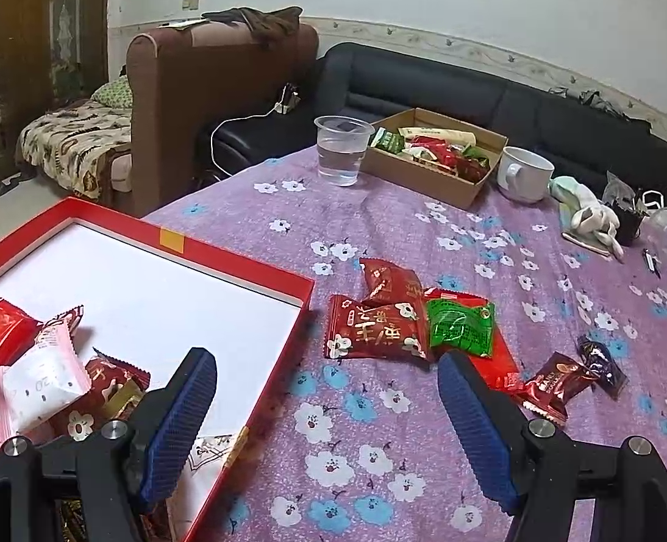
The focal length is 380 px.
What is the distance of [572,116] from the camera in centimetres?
116.9

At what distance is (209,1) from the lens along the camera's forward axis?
1.823 m

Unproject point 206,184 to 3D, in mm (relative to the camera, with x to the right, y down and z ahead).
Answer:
(-486, -331, 1359)

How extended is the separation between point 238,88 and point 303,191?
115.2 centimetres

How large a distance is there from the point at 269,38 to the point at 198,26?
316 mm

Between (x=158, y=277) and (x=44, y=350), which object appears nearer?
(x=44, y=350)

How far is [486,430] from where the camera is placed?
0.076 m

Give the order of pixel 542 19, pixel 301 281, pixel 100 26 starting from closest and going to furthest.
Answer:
pixel 301 281, pixel 542 19, pixel 100 26

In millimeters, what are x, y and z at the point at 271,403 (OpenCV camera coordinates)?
(-37, 79, 213)

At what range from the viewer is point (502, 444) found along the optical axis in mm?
69

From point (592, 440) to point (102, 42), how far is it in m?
3.553

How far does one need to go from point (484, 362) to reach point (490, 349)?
0.011m

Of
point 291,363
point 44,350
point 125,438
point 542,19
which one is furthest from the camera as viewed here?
point 542,19

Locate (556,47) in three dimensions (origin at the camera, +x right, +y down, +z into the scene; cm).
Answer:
(97.3, -94.9, 119.2)

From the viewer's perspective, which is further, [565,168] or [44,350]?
[565,168]

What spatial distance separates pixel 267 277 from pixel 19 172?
290.5cm

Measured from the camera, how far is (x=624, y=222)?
432 mm

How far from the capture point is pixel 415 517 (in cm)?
16.5

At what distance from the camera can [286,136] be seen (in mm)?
1362

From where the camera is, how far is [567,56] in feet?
3.895

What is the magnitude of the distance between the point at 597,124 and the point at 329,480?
1570 millimetres

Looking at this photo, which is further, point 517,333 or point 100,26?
point 100,26

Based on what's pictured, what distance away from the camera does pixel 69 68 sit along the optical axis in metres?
2.104
